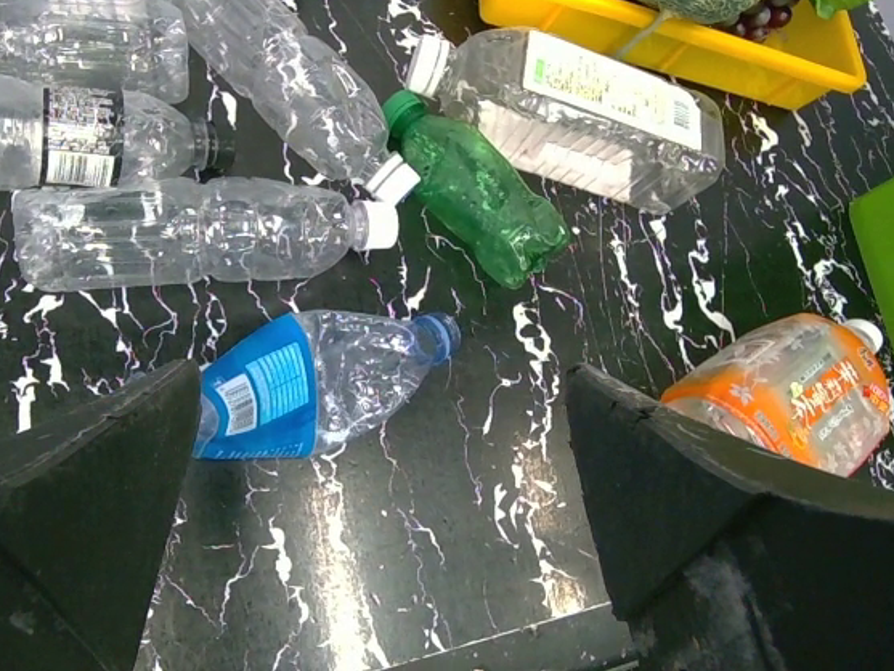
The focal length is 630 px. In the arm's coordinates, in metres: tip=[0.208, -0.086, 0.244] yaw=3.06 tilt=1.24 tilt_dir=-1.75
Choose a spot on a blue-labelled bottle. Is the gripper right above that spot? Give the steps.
Blue-labelled bottle: at (292, 392)
Where the gripper would land: (268, 462)
Gap right in the picture ≈ 0.005 m
Gap up in the picture ≈ 0.032 m
Picture right, in the arm's axes = (cos(yaw), sin(yaw)) = (cos(3.06), sin(3.06)) = (-0.997, 0.082)
Picture up, in the arm's axes = (-sin(yaw), cos(yaw)) = (-0.082, -0.997)
Move = gap right · picture right + gap up · picture up = 0.005 · (-0.997, 0.082) + 0.032 · (-0.082, -0.997) = (-0.008, -0.031) m
New position = tip + move = (0.208, -0.086) + (-0.008, -0.031) = (0.200, -0.117) m
Length of the move = √((-0.008)² + (-0.031)²) = 0.032 m
Lined up (within 0.02 m)? 0.032 ≥ 0.02, so no
